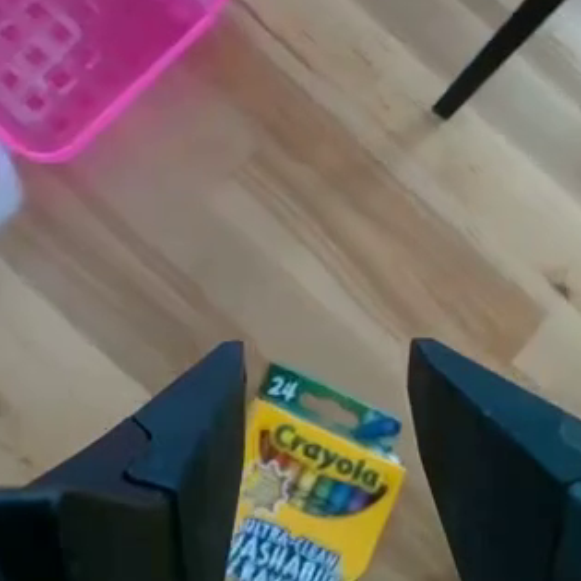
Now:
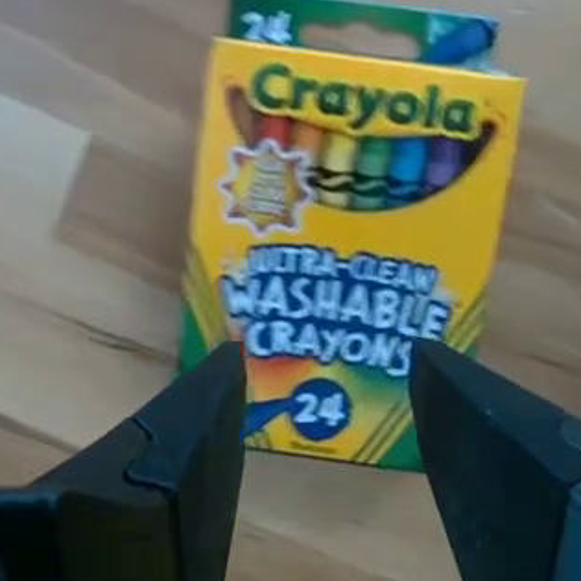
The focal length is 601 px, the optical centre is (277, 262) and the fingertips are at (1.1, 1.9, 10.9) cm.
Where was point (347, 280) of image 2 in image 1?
[291, 551]
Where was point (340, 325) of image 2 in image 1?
[280, 575]
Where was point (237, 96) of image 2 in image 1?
[265, 434]
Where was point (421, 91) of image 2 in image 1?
[355, 460]
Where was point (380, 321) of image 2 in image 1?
[302, 579]
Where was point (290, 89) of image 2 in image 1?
[292, 440]
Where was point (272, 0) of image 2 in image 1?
[289, 374]
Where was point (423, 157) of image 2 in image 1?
[347, 494]
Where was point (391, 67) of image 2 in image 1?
[344, 444]
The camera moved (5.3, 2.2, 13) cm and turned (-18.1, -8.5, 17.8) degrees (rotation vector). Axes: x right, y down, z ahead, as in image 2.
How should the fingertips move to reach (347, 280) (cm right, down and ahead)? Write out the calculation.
In image 1: (291, 551)
Lens distortion: small
Without the rotation = (291, 551) rotated by (18.1, 8.5, -17.8) degrees = (430, 319)
Disparity in x = 430 - 347 = 83 px
Pixels from centre = 430 - 277 = 153 px
Depth = (focal length × move right - pixels from centre × move ahead) / disparity = (601 × 5.3 - 153 × 13) / 83 = (3185.3 - 1989) / 83 = 1196.3 / 83 = 14.4 cm
Right of the camera = (x - centre x) × depth / focal length = (347 - 277) × 14.4 / 601 = 1.7 cm
Down from the camera = (y - centre y) × depth / focal length = (280 - 262) × 14.4 / 601 = 0.4 cm
Offset = (right, down, depth) - fingertips = (1.7, 0.4, 14.4) - (1.1, 1.9, 10.9) = (0.6, -1.5, 3.5) cm
Between the fingers? no
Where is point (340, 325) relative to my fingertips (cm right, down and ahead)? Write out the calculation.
In image 1: (280, 575)
Lens distortion: small
Without the rotation = (280, 575) rotated by (18.1, 8.5, -17.8) degrees = (425, 341)
Disparity in x = 425 - 340 = 85 px
Pixels from centre = 425 - 277 = 148 px
Depth = (focal length × move right - pixels from centre × move ahead) / disparity = (601 × 5.3 - 148 × 13) / 85 = (3185.3 - 1924) / 85 = 1261.3 / 85 = 14.8 cm
Right of the camera = (x - centre x) × depth / focal length = (340 - 277) × 14.8 / 601 = 1.6 cm
Down from the camera = (y - centre y) × depth / focal length = (325 - 262) × 14.8 / 601 = 1.6 cm
Offset = (right, down, depth) - fingertips = (1.6, 1.6, 14.8) - (1.1, 1.9, 10.9) = (0.5, -0.3, 3.9) cm
Between the fingers? no
